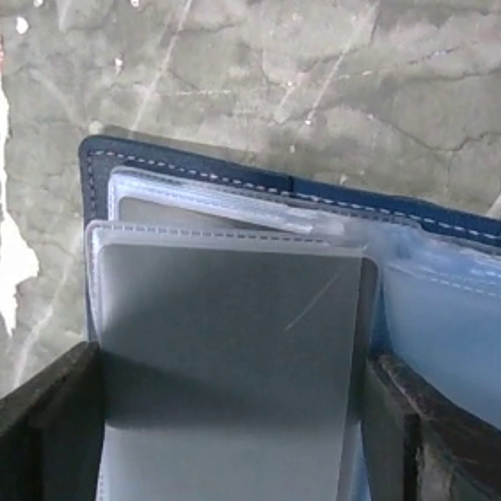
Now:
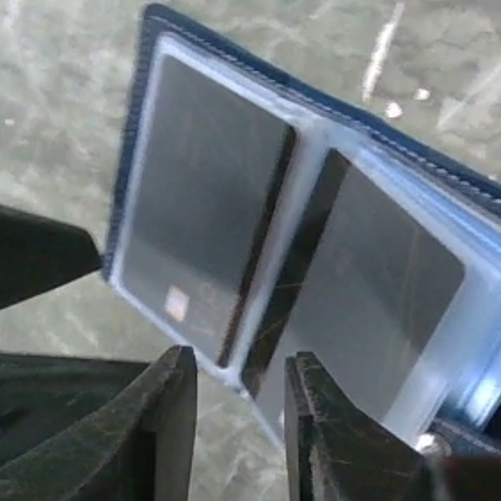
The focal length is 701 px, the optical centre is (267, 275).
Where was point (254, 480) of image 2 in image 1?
hidden
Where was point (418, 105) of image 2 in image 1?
[39, 12]
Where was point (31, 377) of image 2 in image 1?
moved
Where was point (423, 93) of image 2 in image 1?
out of view
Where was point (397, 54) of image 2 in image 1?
out of view
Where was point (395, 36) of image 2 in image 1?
out of view
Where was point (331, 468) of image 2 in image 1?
on the gripper
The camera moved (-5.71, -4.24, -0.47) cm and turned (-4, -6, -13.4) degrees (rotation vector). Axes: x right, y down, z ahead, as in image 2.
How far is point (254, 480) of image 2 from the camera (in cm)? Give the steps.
Match in image 1: hidden, so can't triangulate
Depth ≈ 24.5 cm
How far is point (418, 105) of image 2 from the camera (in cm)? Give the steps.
Match in image 1: (39, 12)
Lens distortion: small
Without the rotation = (39, 12) rotated by (4, 6, 13.4) degrees = (184, -76)
Shift in x = 184 - 418 = -234 px
Pixels from centre = 184 - 267 = -83 px
Depth = (focal length * move right - pixels from centre * move ahead) / shift = (701 * (-5.71) - (-83) * (-0.47)) / (-234) = (-4002.71 - 39.01) / (-234) = -4041.72 / (-234) = 17.3 cm
